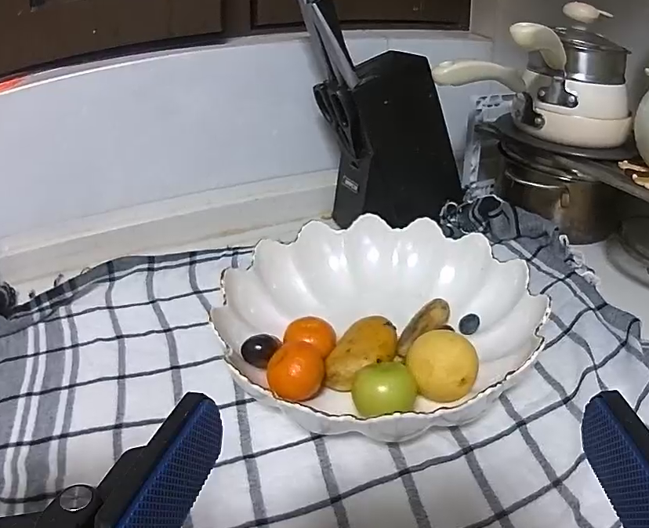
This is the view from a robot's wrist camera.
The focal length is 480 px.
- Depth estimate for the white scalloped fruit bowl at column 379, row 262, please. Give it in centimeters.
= 51.3
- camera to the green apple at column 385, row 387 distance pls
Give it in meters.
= 0.334
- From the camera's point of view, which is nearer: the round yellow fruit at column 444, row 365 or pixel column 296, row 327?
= round yellow fruit at column 444, row 365
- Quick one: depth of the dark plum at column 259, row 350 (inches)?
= 15.1
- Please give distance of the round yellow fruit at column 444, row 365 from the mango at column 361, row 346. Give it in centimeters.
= 7.0
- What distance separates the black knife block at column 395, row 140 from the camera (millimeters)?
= 563
